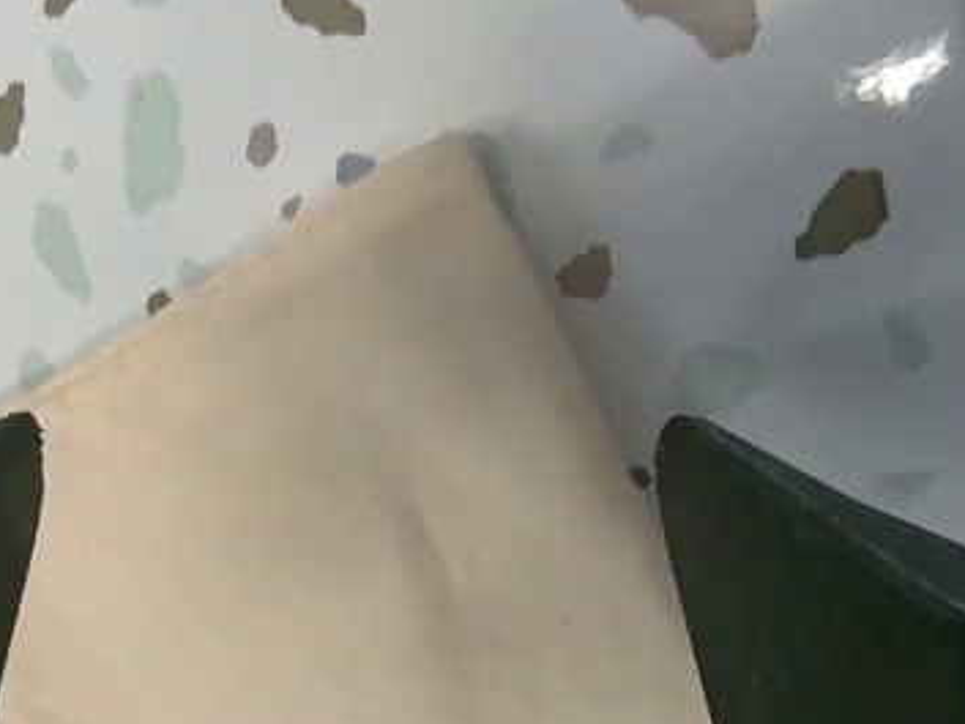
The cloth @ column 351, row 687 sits 3.4 inches from the gripper's fingertips.
